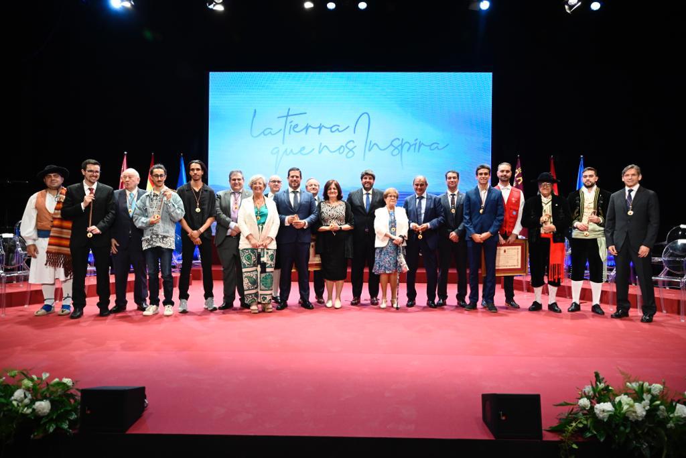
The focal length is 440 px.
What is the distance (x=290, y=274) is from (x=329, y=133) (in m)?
3.91

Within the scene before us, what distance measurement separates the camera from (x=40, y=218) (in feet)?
15.5

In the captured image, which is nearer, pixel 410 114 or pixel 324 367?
pixel 324 367

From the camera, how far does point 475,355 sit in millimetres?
3119

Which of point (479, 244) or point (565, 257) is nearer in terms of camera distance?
point (479, 244)

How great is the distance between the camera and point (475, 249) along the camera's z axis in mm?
5082

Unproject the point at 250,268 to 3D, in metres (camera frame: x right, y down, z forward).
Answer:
(-0.99, 0.42, 4.73)

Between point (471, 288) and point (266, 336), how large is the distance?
254cm

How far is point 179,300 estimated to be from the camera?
5.26m

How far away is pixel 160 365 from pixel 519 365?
232cm

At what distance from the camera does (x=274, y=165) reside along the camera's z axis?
26.6 feet

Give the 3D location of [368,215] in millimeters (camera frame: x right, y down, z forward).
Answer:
(303, -162, 5340)

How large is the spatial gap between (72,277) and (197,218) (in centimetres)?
148

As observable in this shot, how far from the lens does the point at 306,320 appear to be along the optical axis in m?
4.34

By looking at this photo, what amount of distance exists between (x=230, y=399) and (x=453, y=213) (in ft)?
12.2

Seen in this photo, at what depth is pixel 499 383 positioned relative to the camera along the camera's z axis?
254 centimetres

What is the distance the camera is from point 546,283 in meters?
6.70

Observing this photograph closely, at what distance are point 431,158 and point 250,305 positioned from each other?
4754mm

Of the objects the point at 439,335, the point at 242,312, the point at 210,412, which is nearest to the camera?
the point at 210,412

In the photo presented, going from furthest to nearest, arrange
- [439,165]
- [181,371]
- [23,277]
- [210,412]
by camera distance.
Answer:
[439,165], [23,277], [181,371], [210,412]

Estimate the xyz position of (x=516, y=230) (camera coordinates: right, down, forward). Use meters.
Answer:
(2.06, 0.02, 5.23)

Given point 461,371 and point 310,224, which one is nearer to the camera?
point 461,371

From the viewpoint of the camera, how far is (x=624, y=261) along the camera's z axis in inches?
183
